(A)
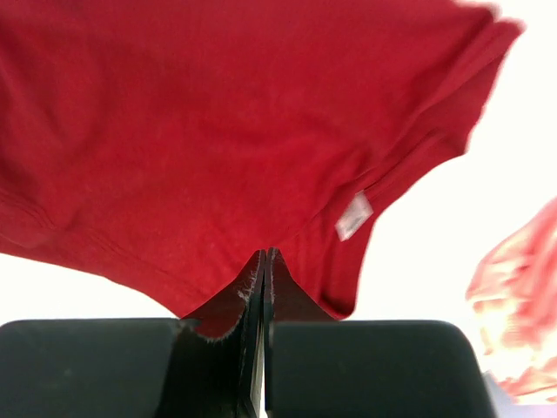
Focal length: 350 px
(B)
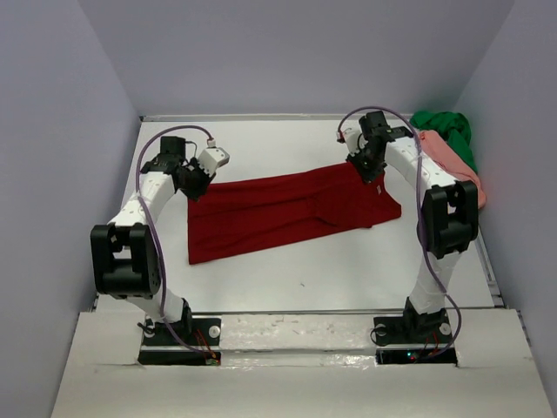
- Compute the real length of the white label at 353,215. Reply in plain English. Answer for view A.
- My estimate is 0.031 metres.
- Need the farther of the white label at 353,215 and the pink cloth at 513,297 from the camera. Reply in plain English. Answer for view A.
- The pink cloth is deeper.
